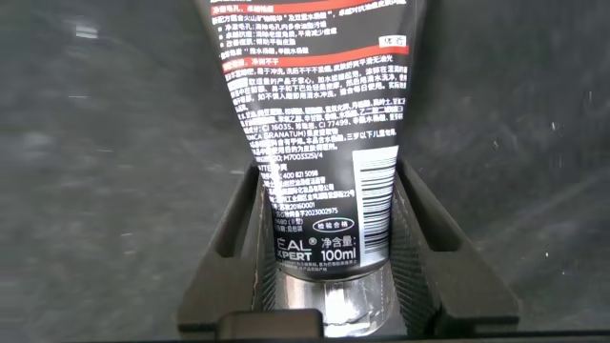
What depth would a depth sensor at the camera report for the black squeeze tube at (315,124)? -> Approx. 3.6 in
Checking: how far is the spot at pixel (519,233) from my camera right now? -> Approx. 6.3 in
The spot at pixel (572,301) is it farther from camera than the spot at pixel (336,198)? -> Yes
